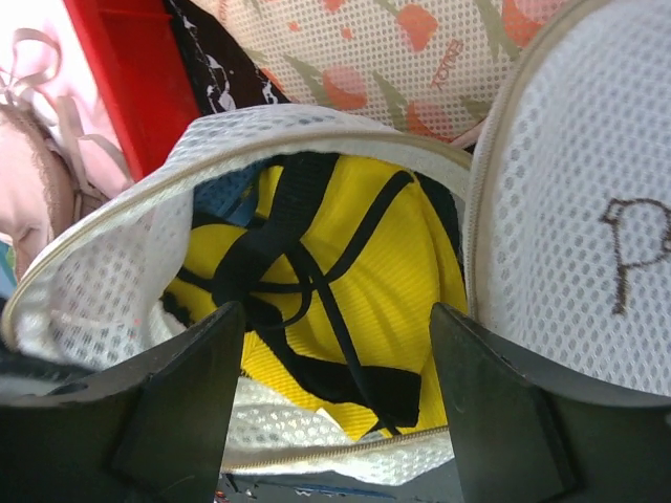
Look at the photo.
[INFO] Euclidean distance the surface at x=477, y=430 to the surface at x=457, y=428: 18 millimeters
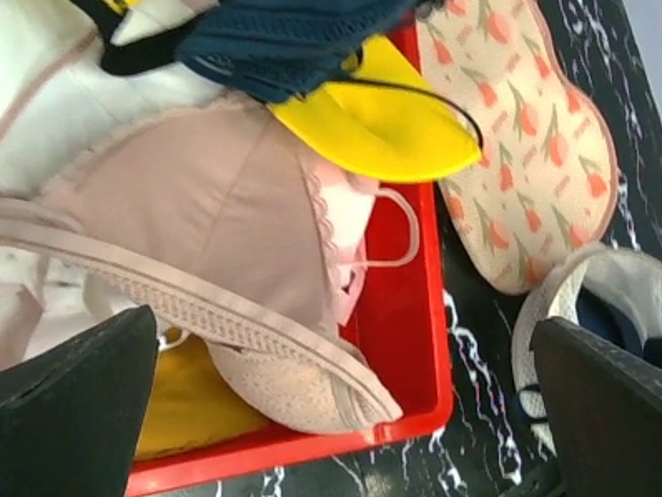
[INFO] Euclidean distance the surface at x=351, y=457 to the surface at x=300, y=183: 212 millimeters
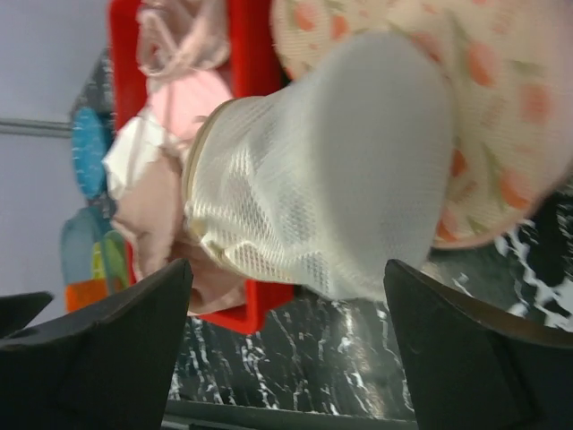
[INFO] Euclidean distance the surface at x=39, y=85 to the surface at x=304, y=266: 854 millimeters
